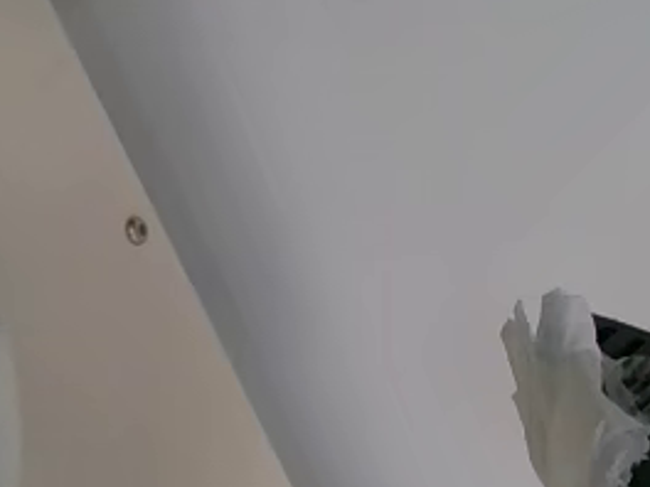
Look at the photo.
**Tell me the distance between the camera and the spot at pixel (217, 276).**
48.9 centimetres

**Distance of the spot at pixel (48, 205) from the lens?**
37.6 centimetres

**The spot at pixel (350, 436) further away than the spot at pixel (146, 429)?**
Yes

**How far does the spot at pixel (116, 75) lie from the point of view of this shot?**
44.5 centimetres

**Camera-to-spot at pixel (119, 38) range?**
43.6 centimetres

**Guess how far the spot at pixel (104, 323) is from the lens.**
39.4 centimetres

